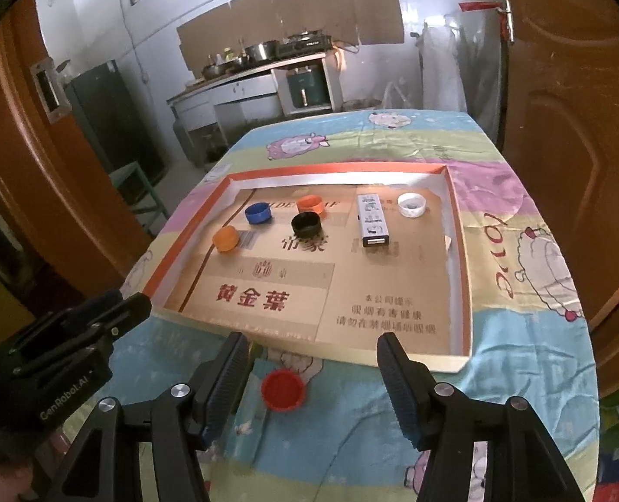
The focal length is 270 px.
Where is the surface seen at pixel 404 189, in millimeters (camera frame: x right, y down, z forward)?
(113, -76, 303)

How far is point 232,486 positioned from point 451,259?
0.258 meters

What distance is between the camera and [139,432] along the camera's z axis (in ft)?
0.182

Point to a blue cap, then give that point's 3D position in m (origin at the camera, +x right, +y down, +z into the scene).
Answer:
(258, 212), at (-0.061, -0.047, 0.315)

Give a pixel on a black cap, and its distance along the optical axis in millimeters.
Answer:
(305, 225), 285 millimeters

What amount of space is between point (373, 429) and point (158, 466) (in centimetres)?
14.5

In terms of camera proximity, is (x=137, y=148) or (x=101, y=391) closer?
(x=101, y=391)

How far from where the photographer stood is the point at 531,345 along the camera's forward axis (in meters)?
0.145

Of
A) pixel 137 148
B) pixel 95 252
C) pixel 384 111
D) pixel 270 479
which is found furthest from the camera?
pixel 137 148

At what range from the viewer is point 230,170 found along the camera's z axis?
1.536ft

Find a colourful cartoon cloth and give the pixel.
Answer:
[532, 331]

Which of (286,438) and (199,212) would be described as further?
(199,212)

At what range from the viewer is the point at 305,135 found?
0.506 m

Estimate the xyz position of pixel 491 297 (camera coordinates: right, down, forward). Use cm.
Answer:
(15.1, 3.6, 18.3)

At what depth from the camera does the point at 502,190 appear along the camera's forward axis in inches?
10.75

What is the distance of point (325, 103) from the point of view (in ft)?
5.136

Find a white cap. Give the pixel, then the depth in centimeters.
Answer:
(412, 204), 26.9 centimeters

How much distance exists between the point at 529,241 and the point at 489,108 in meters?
1.302

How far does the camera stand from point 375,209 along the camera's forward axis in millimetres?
267

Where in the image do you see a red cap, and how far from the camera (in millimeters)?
[283, 389], 168 millimeters

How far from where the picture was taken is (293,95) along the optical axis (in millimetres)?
1565

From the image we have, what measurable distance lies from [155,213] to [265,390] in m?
1.814

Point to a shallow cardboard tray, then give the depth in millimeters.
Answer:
(460, 249), 196 millimeters
